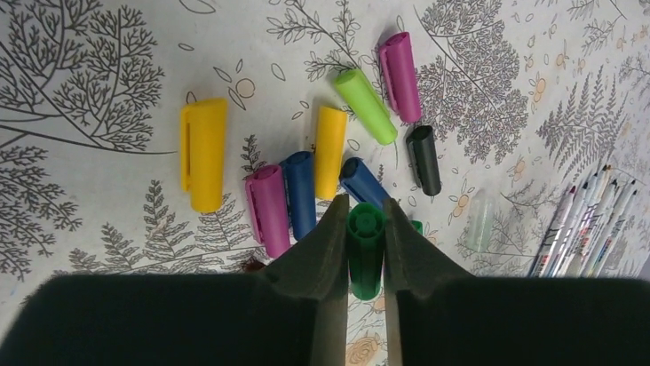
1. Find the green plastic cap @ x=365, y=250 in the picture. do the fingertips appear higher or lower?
Higher.
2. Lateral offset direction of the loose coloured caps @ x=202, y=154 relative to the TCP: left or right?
Left.
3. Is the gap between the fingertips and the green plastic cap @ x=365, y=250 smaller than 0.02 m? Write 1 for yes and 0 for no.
0
